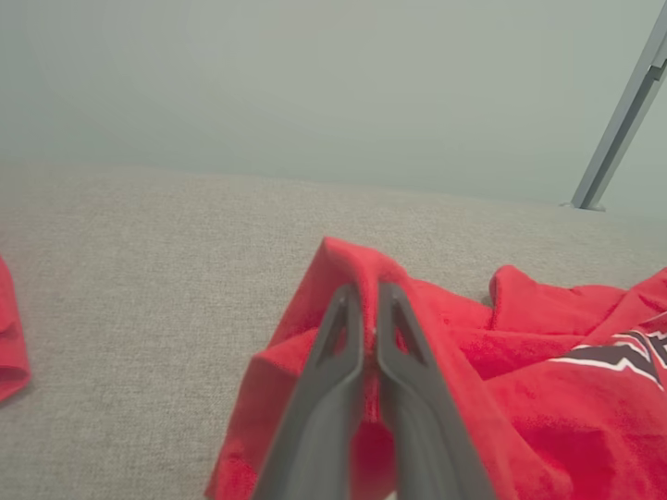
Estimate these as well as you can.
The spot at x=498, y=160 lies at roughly 29 inches from the camera.
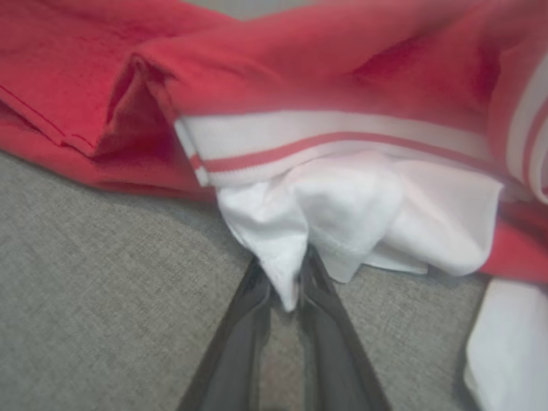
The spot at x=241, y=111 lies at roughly 3 inches from the camera.
